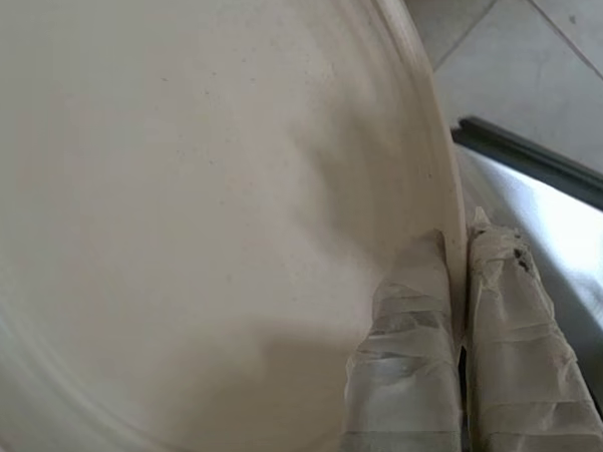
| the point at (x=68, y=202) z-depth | 21.8 centimeters. |
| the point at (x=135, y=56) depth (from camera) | 19.3 centimeters. |
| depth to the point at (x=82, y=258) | 22.0 centimeters. |
